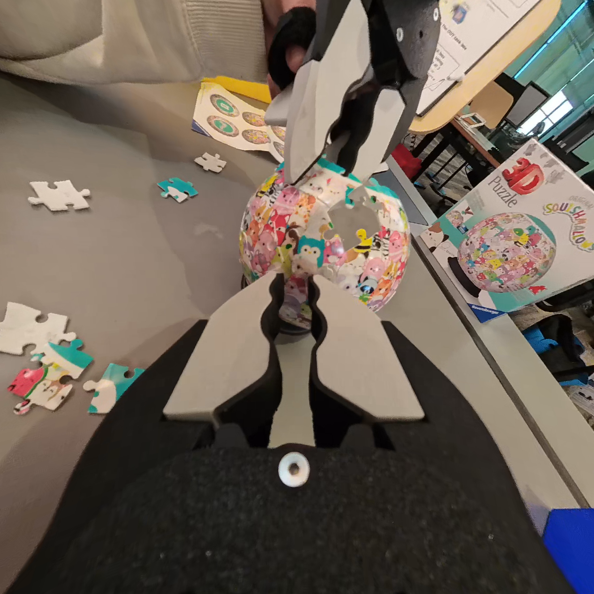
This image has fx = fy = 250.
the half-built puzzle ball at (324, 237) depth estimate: 5.5 inches
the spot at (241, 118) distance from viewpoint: 15.6 inches
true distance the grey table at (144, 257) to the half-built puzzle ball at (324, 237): 6.1 inches
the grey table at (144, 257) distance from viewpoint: 8.0 inches
